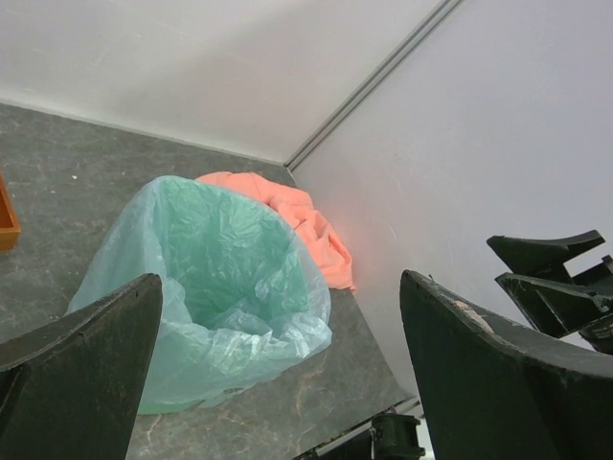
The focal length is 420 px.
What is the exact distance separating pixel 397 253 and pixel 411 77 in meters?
0.44

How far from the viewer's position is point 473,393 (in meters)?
0.09

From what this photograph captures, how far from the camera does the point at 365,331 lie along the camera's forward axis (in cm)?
101.5

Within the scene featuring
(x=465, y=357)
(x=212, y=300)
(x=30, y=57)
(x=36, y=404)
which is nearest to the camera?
(x=36, y=404)

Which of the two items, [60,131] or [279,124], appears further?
[279,124]

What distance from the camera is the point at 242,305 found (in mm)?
534

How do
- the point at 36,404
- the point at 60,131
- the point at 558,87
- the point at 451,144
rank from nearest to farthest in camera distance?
1. the point at 36,404
2. the point at 60,131
3. the point at 558,87
4. the point at 451,144

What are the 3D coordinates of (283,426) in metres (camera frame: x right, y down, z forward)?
(-0.039, 0.332, 0.693)

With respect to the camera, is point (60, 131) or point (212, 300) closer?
point (212, 300)

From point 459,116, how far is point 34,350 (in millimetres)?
1013

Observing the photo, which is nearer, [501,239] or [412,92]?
[501,239]

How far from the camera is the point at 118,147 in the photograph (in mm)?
810

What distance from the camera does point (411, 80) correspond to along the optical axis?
1045mm

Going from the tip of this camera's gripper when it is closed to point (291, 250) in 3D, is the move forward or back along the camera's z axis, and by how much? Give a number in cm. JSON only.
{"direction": "forward", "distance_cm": 39.1}

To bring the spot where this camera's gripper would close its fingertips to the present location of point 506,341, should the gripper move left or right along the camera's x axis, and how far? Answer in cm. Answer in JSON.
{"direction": "right", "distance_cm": 5.1}

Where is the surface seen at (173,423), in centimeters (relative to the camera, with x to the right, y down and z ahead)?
(-18.8, 27.3, 57.2)

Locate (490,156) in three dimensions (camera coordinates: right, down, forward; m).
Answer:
(0.399, -0.159, 0.919)

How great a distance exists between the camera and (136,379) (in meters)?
0.12

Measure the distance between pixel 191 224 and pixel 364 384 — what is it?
0.58 metres

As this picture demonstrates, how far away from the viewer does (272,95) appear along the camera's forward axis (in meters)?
1.01

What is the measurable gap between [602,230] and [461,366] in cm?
85.5

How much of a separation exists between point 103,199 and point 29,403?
2.357 ft

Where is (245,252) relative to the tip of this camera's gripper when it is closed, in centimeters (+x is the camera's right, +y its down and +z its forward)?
(-7.2, 1.1, 40.2)

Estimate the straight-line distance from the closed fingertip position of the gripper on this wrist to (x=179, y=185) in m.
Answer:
0.36

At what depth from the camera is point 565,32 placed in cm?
84.0

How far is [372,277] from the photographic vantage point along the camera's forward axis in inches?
42.77

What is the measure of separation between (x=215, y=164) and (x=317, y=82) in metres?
0.33
